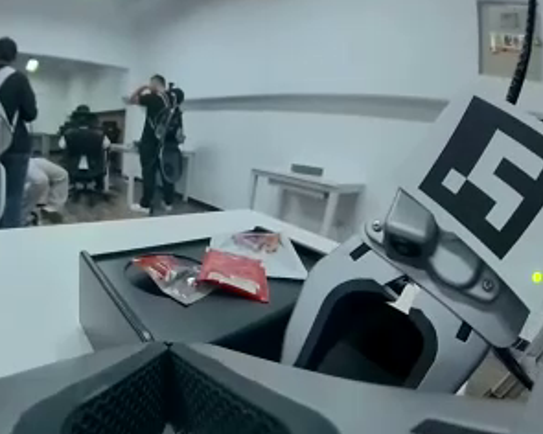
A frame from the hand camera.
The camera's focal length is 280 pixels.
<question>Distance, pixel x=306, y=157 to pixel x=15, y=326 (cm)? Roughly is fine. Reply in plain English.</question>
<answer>In the real scene, pixel x=306, y=157 and pixel x=15, y=326 are separated by 265 cm, point to point.</answer>
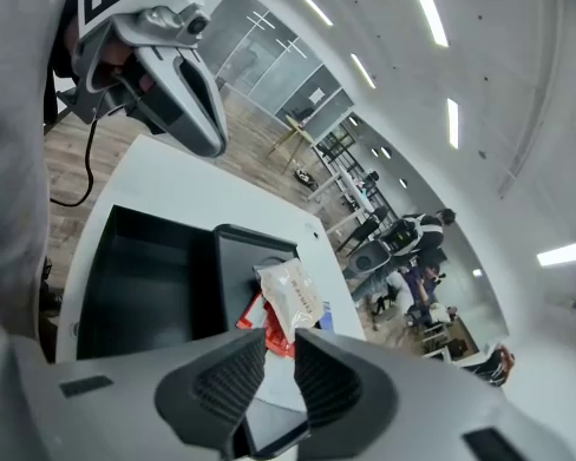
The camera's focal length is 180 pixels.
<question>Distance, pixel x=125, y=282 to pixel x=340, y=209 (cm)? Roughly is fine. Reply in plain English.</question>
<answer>In the real scene, pixel x=125, y=282 and pixel x=340, y=209 are separated by 406 cm, point to point.</answer>
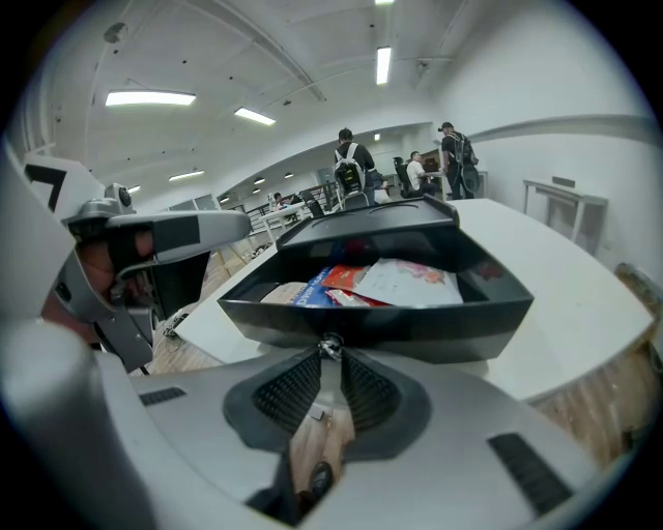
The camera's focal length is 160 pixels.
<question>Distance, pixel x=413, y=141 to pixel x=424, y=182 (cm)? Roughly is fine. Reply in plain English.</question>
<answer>In the real scene, pixel x=413, y=141 and pixel x=424, y=182 are separated by 203 cm, point to point.</answer>
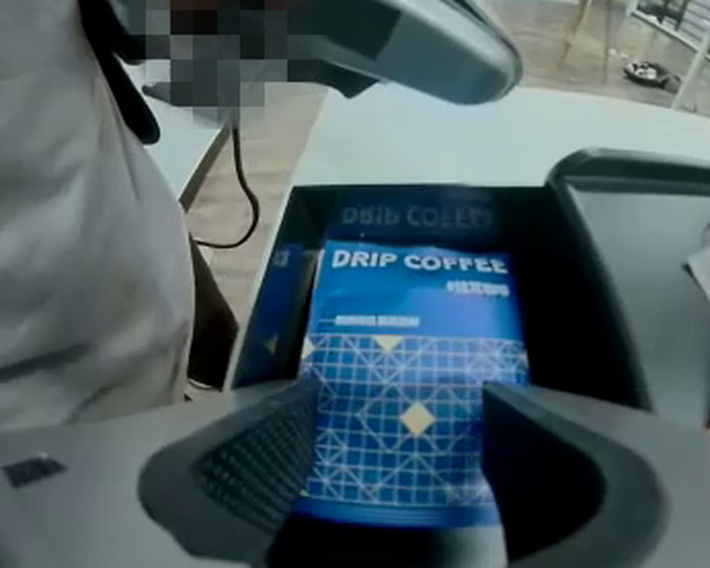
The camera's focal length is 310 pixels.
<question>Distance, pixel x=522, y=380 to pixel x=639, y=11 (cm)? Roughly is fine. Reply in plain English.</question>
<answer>In the real scene, pixel x=522, y=380 and pixel x=639, y=11 are separated by 592 cm, point to point.</answer>
